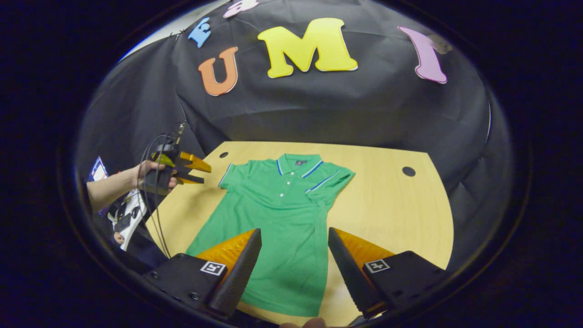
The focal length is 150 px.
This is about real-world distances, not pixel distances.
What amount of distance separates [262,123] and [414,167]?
0.698 meters

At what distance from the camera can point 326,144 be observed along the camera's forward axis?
0.630 m

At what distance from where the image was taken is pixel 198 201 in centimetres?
45.3

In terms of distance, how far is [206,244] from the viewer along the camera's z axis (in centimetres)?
29.8

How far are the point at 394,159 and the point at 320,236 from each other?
42.3 centimetres

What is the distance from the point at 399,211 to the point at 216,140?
1052 millimetres

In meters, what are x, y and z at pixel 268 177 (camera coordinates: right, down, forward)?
(-0.082, 0.041, 0.502)

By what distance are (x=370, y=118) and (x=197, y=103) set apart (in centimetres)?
94.6

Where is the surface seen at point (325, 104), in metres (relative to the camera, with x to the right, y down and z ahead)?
(0.123, -0.269, 0.492)

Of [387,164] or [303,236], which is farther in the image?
[387,164]

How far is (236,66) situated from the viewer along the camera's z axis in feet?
1.533

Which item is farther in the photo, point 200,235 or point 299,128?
point 299,128

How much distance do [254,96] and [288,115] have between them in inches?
7.41

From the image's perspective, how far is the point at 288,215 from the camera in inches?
14.20

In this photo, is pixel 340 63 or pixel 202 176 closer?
pixel 340 63

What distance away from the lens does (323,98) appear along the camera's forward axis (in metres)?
0.477

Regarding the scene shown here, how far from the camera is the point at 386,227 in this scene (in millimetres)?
272

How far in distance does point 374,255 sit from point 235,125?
82.7 cm

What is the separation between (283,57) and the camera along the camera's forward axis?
397 millimetres

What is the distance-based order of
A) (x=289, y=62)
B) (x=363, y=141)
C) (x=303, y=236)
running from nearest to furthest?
(x=303, y=236), (x=289, y=62), (x=363, y=141)

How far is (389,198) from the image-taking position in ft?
1.103

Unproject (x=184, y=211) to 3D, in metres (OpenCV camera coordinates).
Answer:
(-0.412, 0.188, 0.416)

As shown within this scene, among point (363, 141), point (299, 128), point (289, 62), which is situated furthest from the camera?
point (299, 128)
